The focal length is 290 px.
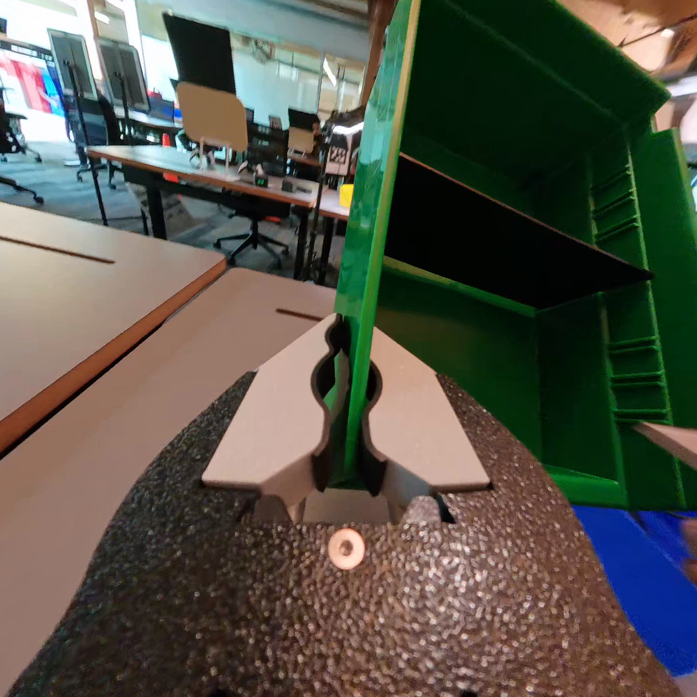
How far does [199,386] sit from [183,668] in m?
0.402

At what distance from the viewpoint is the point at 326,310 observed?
65.3 cm

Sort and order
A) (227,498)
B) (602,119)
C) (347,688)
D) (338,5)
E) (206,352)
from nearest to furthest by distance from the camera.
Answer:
(347,688) → (227,498) → (602,119) → (206,352) → (338,5)

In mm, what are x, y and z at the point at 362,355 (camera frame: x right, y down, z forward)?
(5, 2, 101)

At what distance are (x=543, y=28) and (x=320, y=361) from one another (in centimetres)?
26.4

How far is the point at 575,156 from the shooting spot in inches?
10.02

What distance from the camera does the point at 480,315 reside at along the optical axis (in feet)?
0.775

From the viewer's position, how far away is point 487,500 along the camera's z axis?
6.2 centimetres

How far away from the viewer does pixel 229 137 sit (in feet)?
5.110

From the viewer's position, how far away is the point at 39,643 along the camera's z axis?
0.629 feet

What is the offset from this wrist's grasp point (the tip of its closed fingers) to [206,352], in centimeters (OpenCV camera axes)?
(-22.1, 2.0, 30.3)

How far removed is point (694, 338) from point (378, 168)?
0.207m

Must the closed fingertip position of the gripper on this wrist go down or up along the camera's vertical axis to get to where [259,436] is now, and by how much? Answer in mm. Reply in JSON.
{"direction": "down", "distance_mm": 37}

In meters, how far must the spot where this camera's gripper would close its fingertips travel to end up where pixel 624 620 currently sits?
0.129

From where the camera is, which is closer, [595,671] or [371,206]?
[595,671]

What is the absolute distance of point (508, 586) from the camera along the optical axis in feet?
0.151

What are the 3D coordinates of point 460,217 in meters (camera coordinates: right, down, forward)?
(0.067, -0.078, 0.173)

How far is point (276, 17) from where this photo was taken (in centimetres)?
498.2

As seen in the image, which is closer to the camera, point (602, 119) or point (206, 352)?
point (602, 119)

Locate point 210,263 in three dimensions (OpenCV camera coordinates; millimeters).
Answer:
(-310, -190, 655)

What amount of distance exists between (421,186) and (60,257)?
69.7 centimetres

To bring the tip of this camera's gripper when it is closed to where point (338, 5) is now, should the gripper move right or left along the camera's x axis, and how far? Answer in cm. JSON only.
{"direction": "left", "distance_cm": 17.3}

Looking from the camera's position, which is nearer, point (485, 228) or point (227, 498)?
point (227, 498)

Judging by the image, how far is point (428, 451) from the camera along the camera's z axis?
7.1 centimetres

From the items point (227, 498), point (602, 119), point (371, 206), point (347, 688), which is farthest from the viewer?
point (602, 119)

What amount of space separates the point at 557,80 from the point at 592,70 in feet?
0.069

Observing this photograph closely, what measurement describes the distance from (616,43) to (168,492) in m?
7.603
